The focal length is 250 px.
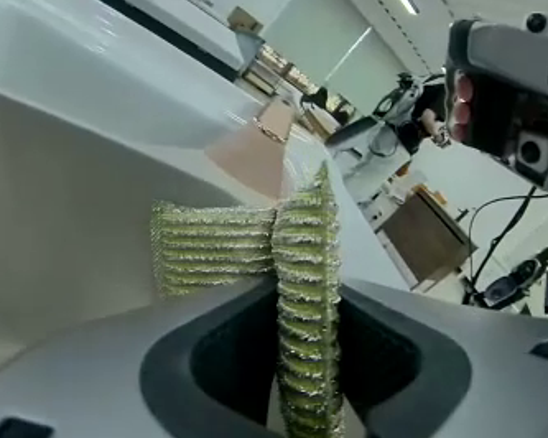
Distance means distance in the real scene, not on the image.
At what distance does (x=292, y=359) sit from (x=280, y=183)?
85 millimetres

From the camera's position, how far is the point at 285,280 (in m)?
0.10

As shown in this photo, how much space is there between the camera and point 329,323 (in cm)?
9.1

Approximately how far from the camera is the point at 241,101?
227 millimetres

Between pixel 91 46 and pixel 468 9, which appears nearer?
pixel 91 46

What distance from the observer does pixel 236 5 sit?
3.04 m

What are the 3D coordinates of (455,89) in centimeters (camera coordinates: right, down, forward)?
(12.4, -8.3, 12.7)

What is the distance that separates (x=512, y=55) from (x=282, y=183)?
14.5 cm

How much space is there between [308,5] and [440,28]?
2.26 metres

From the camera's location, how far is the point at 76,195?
0.09m

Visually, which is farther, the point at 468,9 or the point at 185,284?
the point at 468,9

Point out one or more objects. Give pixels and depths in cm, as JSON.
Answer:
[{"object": "scrubber", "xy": [308, 295], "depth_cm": 9.2}]

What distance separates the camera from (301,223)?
0.10 m

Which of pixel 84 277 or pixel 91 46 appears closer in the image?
pixel 84 277

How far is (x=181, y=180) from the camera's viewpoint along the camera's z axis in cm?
10.1

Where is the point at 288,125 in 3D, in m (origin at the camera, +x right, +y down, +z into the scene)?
(0.011, -0.071, 0.182)

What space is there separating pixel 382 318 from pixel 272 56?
4.54 metres

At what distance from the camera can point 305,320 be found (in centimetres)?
9.3
